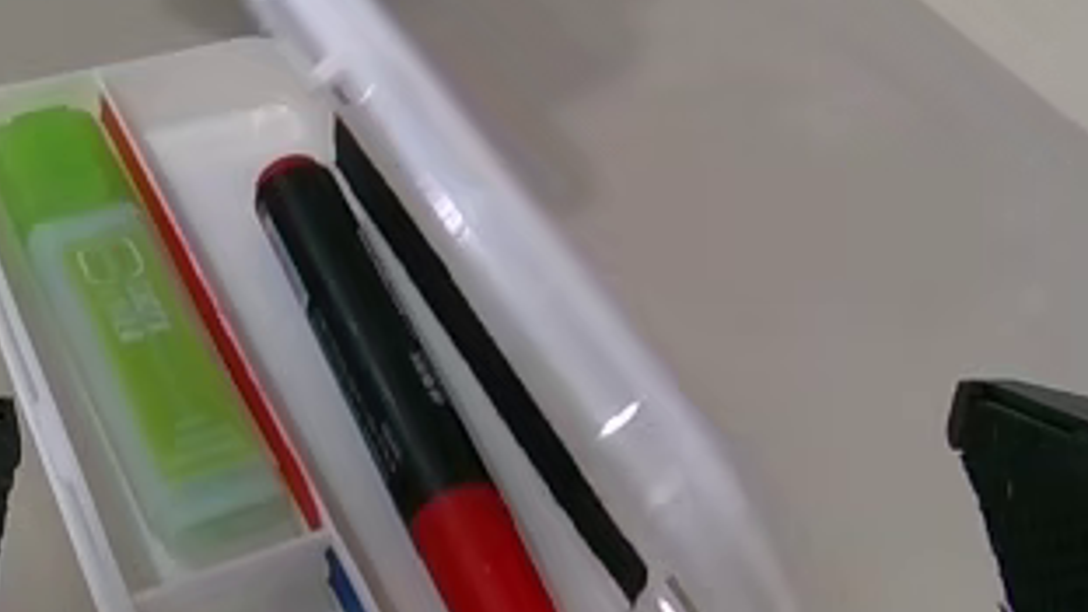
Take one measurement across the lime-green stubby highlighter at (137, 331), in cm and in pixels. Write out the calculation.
True span ≈ 2.7 cm
Edges: (70, 365), (192, 304)
Span in the image = √((192 - 70)² + (365 - 304)²) = 136 px
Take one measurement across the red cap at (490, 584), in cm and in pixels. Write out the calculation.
True span ≈ 1.6 cm
Edges: (449, 605), (530, 564)
Span in the image = √((530 - 449)² + (605 - 564)²) = 91 px
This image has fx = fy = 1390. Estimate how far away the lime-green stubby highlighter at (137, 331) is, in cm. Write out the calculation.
Distance = focal length · true span / span in the image = 1390 · 2.7 / 136 = 27.6 cm
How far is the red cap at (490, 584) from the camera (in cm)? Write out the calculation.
Distance = focal length · true span / span in the image = 1390 · 1.6 / 91 = 24.4 cm
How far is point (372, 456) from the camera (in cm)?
26.8
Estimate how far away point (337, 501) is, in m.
0.267
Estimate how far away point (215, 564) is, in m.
0.248
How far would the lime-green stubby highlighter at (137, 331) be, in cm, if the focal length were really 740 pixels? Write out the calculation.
Distance = focal length · true span / span in the image = 740 · 2.7 / 136 = 14.7 cm
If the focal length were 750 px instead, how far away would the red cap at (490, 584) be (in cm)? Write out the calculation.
Distance = focal length · true span / span in the image = 750 · 1.6 / 91 = 13.2 cm
